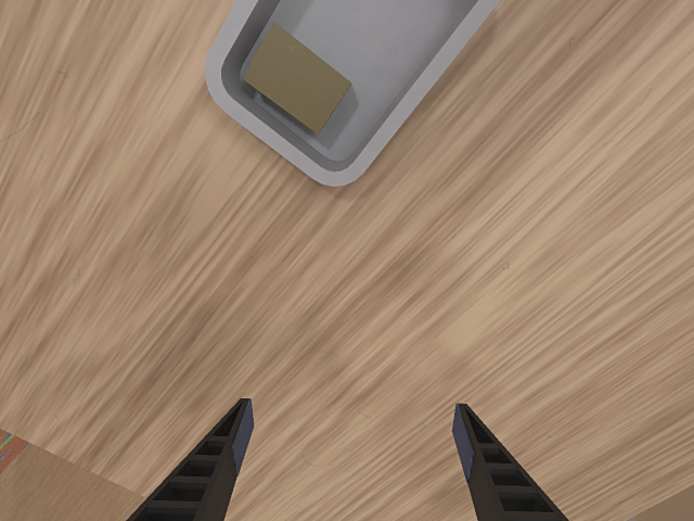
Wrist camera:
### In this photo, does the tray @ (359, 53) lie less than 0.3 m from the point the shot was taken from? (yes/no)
Yes

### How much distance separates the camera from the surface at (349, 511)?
Roughly 0.33 m

